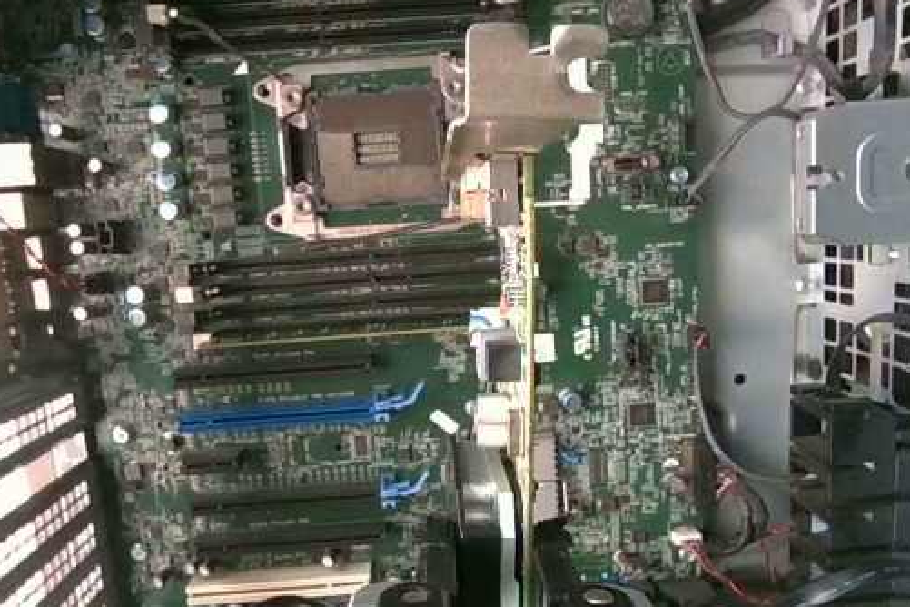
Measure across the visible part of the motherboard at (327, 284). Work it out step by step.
Physical size ~ 29.0 cm
Opposite edges: (53, 299), (697, 266)
Size in the image = sqrt((697 - 53)**2 + (299 - 266)**2) = 645 px
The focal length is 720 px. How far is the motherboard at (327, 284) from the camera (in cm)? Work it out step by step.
Distance from the camera = focal length * physical size / size in the image = 720 * 29.0 / 645 = 32.4 cm
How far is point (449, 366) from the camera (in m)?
0.33
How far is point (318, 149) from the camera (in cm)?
31.3
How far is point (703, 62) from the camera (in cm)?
29.9
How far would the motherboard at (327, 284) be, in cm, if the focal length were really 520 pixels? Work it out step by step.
Distance from the camera = focal length * physical size / size in the image = 520 * 29.0 / 645 = 23.4 cm
